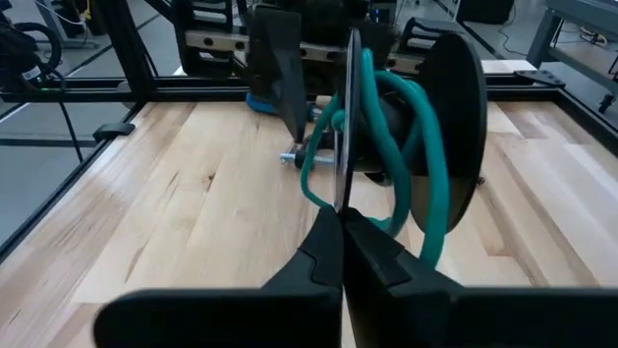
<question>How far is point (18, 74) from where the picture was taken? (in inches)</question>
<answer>22.5</answer>
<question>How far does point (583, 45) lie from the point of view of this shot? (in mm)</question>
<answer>1624</answer>
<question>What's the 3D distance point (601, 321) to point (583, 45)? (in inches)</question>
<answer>87.0</answer>
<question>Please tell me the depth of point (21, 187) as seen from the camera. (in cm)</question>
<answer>165.5</answer>
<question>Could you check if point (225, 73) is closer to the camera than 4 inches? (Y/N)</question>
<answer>N</answer>
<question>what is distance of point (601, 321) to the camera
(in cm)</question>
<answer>3.5</answer>
